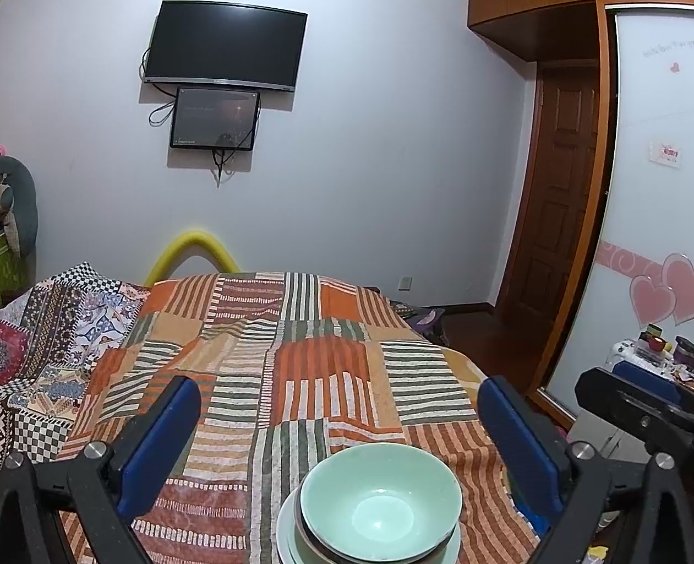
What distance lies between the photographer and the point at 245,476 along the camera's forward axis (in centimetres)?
34.5

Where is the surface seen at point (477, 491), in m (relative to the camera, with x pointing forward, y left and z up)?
(0.354, -0.170, -0.270)

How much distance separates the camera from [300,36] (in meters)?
1.296

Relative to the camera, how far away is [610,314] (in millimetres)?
1079

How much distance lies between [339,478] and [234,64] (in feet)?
5.217

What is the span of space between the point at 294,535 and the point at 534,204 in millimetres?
2391

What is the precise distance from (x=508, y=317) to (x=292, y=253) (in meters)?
1.626

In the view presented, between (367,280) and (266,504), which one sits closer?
(266,504)

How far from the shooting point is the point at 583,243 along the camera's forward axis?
3.854ft

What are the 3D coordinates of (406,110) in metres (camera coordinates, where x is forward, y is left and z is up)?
(1.719, -0.342, 0.964)

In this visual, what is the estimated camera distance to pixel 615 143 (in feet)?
3.269

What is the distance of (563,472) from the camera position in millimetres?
63

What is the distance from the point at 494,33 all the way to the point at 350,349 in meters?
2.232

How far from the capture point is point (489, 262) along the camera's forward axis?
2.399m

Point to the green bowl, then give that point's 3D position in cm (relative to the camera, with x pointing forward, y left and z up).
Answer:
(380,503), at (29.1, -3.5, -22.6)

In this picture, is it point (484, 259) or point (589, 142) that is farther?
point (484, 259)

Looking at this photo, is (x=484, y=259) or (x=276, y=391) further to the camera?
(x=484, y=259)

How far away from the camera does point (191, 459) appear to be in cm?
35.6

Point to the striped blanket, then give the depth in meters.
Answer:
(307,360), 0.583 meters
